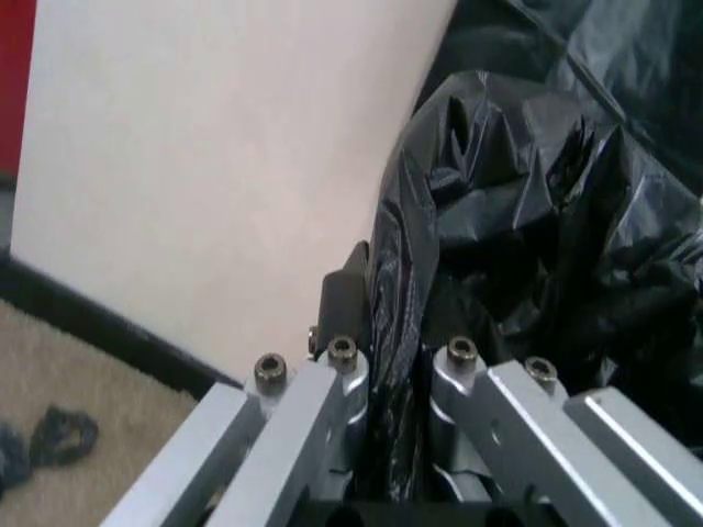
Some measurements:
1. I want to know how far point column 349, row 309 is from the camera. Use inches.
approx. 4.3 inches
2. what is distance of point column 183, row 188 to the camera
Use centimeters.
approx. 44.3 centimeters
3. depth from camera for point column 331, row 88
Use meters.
approx. 0.403 meters
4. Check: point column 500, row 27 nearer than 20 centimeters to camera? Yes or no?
no
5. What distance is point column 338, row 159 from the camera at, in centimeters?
approx. 42.8 centimeters
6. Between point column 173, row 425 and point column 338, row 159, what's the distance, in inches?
approx. 14.0 inches
